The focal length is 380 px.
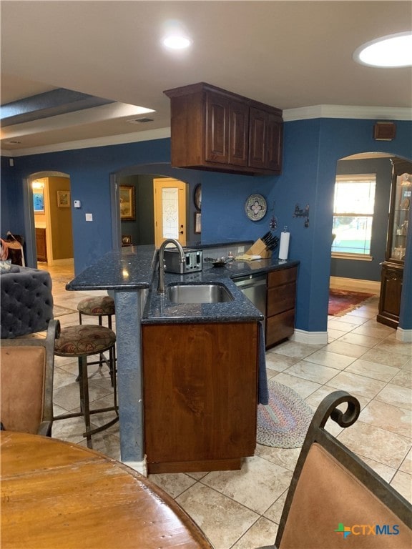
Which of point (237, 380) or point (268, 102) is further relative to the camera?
point (268, 102)

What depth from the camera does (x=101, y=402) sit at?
2.97 meters

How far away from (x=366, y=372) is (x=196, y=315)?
2294 millimetres

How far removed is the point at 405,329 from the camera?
442 cm

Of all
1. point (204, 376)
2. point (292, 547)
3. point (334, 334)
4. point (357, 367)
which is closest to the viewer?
point (292, 547)

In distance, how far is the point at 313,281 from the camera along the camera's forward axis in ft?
13.9

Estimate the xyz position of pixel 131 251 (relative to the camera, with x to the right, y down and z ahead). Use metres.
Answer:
(-0.75, -0.23, 3.91)

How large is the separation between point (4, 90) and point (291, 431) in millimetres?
4829

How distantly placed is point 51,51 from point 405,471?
3.39 m

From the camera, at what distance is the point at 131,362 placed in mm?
2006

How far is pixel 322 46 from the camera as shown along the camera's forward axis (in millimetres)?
2439

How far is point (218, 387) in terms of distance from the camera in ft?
6.77

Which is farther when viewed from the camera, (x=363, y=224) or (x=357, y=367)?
(x=363, y=224)

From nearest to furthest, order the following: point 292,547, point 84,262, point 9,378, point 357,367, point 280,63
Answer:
point 292,547 → point 9,378 → point 280,63 → point 357,367 → point 84,262

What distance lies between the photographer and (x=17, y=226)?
27.0 feet

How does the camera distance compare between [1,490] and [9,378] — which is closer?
[1,490]

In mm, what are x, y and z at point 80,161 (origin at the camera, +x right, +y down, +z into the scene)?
(-2213, -1999, 6766)

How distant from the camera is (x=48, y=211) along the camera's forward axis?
10.0m

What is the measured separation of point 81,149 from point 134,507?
672 cm

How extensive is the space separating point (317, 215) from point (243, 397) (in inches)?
103

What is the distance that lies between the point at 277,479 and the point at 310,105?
11.2ft

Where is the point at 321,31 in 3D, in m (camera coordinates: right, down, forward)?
(0.67, -1.41, 2.22)

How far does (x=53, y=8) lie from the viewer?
196 cm
